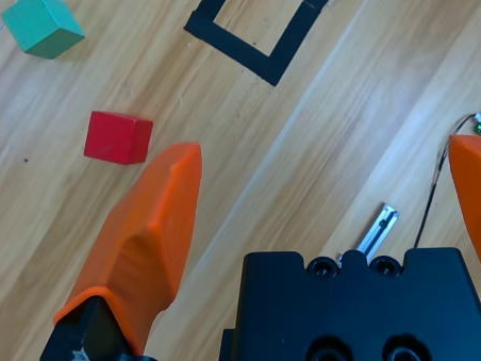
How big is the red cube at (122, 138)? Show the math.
True size ≈ 5.1 cm
Endpoints: (88, 133), (148, 143)
Size in the image = √((148 − 88)² + (143 − 133)²) = 61 px
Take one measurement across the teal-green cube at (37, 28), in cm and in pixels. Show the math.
True size ≈ 5.5 cm
Endpoints: (17, 42), (68, 8)
Size in the image = √((68 − 17)² + (42 − 8)²) = 61 px
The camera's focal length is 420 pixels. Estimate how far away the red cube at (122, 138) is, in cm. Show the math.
Distance from the camera = focal length × true size / size in the image = 420 × 5.1 / 61 = 35.1 cm
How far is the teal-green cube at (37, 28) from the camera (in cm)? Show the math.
Distance from the camera = focal length × true size / size in the image = 420 × 5.5 / 61 = 37.9 cm
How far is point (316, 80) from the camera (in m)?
0.390
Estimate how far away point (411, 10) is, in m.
0.386
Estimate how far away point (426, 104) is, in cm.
38.6
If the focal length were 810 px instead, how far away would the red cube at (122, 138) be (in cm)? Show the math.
Distance from the camera = focal length × true size / size in the image = 810 × 5.1 / 61 = 67.7 cm
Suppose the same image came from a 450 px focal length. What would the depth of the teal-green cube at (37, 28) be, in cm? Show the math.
Distance from the camera = focal length × true size / size in the image = 450 × 5.5 / 61 = 40.6 cm
